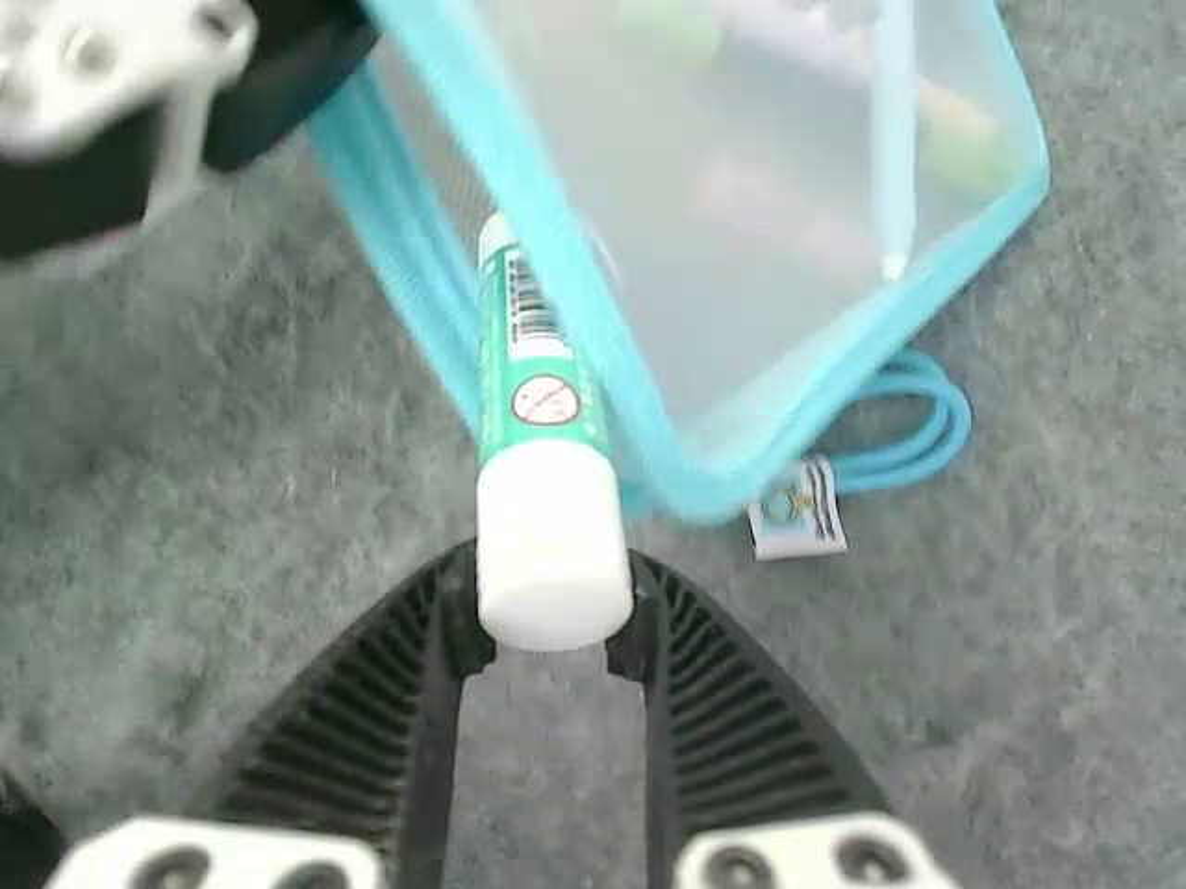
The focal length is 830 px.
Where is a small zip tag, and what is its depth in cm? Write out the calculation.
Position in the image: (797, 521)
Edges: (750, 519), (835, 503)
Span in the image = √((835 − 750)² + (519 − 503)²) = 86 px
True span ≈ 2.8 cm
Depth = focal length × true span ÷ span in the image = 830 × 2.8 ÷ 86 = 27.0 cm
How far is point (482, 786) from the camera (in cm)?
24.9
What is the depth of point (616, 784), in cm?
25.4
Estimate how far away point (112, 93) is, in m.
0.108
